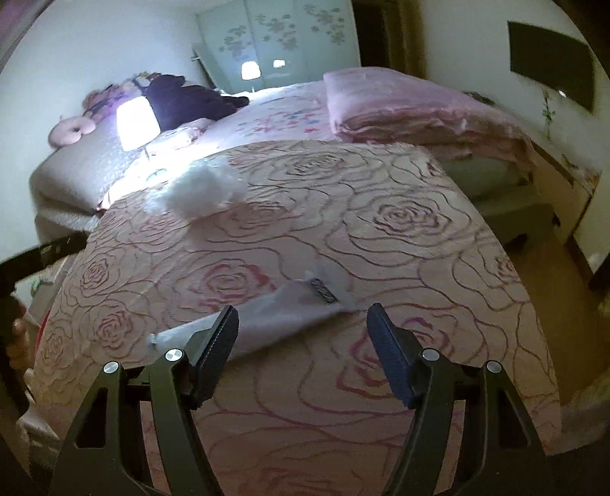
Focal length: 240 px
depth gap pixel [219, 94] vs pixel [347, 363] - 1.240m
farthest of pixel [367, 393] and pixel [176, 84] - pixel [176, 84]
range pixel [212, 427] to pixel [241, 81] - 3.826m
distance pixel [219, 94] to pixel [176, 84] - 0.349m
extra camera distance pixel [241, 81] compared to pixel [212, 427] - 2.626m
